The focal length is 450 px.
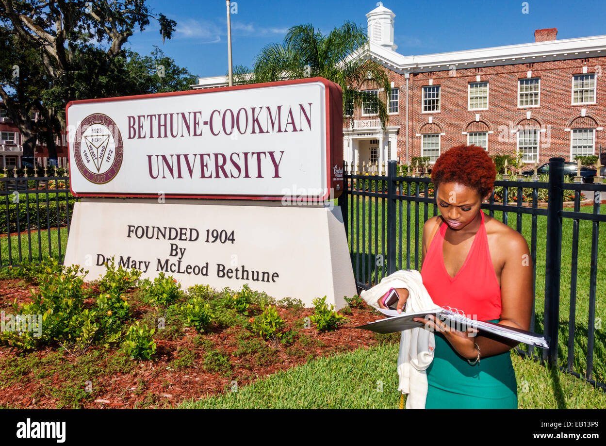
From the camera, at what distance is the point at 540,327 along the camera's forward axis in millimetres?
4972

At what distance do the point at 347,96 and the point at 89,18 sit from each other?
728 inches

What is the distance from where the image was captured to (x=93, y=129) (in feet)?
22.5

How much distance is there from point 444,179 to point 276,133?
3789 mm

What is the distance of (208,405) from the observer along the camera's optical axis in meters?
3.37

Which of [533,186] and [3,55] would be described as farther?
[3,55]

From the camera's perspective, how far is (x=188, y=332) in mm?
4750

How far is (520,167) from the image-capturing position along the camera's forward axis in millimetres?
23489

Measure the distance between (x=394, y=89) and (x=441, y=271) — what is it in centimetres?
3327

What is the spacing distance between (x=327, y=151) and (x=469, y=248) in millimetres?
3458

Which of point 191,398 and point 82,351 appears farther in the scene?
point 82,351

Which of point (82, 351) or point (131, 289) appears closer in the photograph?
point (82, 351)

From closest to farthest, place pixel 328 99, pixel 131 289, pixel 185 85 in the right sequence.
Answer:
1. pixel 328 99
2. pixel 131 289
3. pixel 185 85

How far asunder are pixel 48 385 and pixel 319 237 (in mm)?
3083

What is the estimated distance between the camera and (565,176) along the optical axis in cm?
358

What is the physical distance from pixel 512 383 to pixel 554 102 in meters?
33.4

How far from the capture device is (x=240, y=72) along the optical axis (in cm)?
2086

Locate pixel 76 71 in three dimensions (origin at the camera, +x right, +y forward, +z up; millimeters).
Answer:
(-13435, 26556, 8980)

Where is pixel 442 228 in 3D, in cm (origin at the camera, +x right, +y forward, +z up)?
(68, 215, -3)

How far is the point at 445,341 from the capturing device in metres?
2.05

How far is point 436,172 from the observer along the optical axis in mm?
2109

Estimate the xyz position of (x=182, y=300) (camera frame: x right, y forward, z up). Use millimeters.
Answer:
(-1556, 5796, -1004)

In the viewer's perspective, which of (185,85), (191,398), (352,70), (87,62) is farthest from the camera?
(185,85)
